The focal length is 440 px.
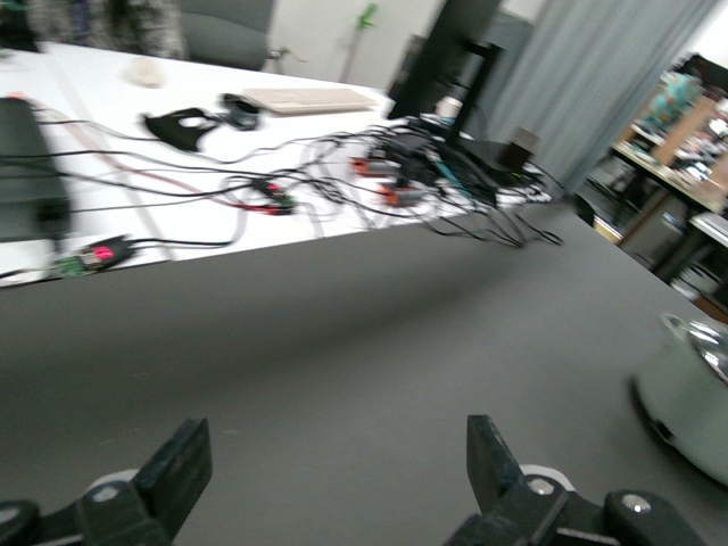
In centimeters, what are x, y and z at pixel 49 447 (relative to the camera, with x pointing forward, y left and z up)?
(36.8, 26.8, -14.3)

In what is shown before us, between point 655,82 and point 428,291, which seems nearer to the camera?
point 428,291

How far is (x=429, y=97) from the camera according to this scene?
0.992 m

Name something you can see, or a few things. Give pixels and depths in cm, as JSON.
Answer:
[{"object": "white bench", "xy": [120, 96], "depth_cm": 84.3}]

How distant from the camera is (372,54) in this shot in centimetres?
249.0

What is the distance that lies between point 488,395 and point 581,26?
7.453ft

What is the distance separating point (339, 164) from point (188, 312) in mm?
561

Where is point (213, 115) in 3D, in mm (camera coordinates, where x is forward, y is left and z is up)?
(924, 325, 342)

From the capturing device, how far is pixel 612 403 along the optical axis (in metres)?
0.701

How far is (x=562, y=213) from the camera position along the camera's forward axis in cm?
128.5

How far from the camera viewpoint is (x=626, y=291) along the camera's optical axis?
1.043 metres

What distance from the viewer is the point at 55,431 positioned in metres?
0.378

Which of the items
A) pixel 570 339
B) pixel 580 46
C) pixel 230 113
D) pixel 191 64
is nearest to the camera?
pixel 570 339

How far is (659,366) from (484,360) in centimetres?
30.1

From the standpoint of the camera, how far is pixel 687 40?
1.116 m

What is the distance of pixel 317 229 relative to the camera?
762mm

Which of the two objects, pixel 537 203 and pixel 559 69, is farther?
pixel 559 69

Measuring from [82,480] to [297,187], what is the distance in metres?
0.595
